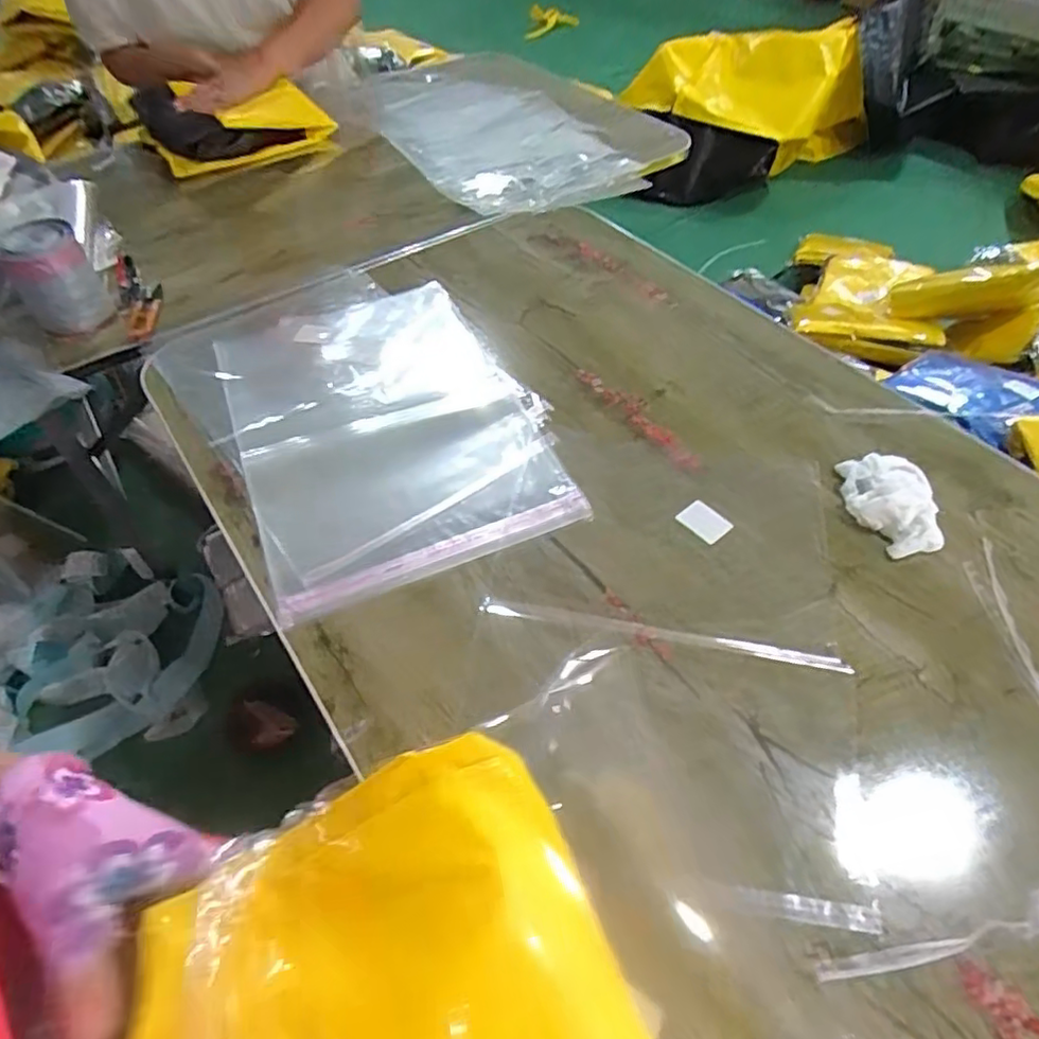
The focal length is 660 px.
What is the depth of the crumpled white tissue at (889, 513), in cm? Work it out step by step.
Edge pixels: (873, 452), (907, 558)
True size ~ 9.1 cm
Size in the image = sqrt((907 - 873)**2 + (558 - 452)**2) = 111 px
Depth = focal length * true size / size in the image = 660 * 9.1 / 111 = 54.1 cm
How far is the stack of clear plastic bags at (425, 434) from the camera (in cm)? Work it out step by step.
Edge pixels: (253, 513), (541, 407)
True size ~ 29.2 cm
Size in the image = sqrt((541 - 253)**2 + (513 - 407)**2) = 307 px
Depth = focal length * true size / size in the image = 660 * 29.2 / 307 = 62.8 cm
